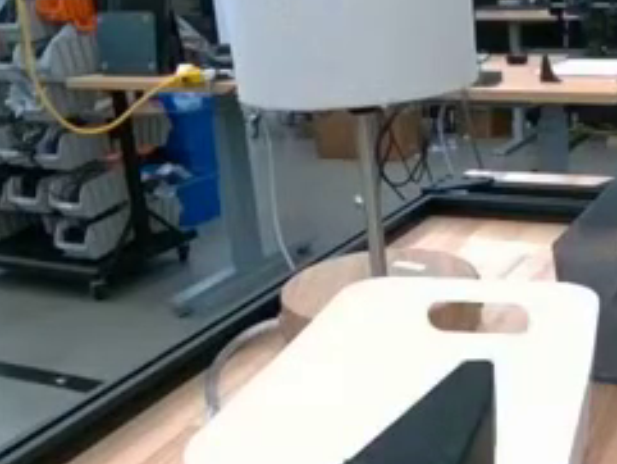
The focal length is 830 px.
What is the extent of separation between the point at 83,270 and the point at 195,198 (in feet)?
1.899

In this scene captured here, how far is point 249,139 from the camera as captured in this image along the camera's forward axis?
3.210 metres

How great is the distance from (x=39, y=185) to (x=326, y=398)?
3.046 m

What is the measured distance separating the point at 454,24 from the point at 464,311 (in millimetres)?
186

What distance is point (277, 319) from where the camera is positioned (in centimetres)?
61.8

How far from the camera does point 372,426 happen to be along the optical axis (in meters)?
0.322

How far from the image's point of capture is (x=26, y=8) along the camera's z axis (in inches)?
114.92

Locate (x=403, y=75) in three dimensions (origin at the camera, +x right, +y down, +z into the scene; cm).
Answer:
(5.7, -9.2, 49.5)

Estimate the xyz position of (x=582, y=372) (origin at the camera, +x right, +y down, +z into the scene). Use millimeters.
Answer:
(117, 61, 343)

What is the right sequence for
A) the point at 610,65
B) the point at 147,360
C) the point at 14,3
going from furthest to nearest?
the point at 14,3
the point at 610,65
the point at 147,360

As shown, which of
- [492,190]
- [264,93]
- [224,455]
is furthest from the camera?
[492,190]

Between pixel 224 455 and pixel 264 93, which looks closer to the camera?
pixel 224 455

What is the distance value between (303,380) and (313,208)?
3335mm

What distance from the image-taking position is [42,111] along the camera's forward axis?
9.954 feet

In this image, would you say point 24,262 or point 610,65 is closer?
point 610,65

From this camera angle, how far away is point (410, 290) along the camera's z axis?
17.91 inches

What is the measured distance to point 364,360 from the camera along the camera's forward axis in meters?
0.378

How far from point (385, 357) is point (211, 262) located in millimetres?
3098

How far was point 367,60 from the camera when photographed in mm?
492

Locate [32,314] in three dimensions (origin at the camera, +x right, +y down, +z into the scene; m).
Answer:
(-0.920, 0.287, 3.157)

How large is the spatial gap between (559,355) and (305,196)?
3.553m

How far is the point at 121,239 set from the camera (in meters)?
3.277

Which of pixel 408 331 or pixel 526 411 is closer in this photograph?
pixel 526 411
